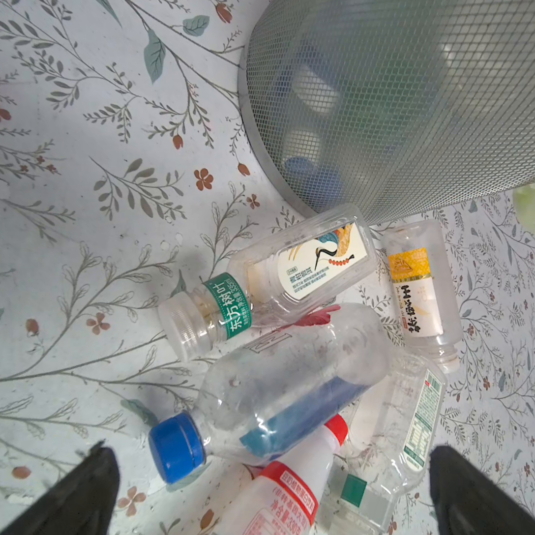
Input: Measuring in pixels up from the bottom edge of the photo, is the white-capped bottle at pixel (287,274) at a lesser height than the blue-capped bottle at pixel (278,387)?
Output: No.
Input: A scanner reads this picture one horizontal line at a time, beginning with the top line. Which of the white-capped bottle at pixel (287,274) or the blue-capped bottle at pixel (278,387) does it reach first?
Output: The white-capped bottle.
